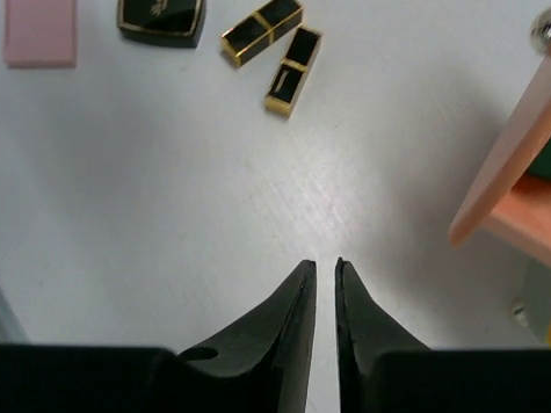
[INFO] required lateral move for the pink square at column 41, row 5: left
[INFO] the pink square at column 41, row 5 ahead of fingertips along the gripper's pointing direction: 29 cm
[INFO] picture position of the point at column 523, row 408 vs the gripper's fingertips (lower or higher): lower
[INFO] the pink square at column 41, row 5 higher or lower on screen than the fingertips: higher
